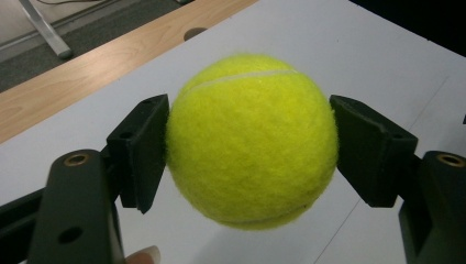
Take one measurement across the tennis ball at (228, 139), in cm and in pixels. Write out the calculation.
True size ≈ 5.3 cm
Endpoints: (166, 142), (336, 134)
Apparent size = √((336 − 166)² + (142 − 134)²) = 170 px
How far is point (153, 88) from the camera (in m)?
0.298
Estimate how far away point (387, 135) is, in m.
0.073
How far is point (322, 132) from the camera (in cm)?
6.7
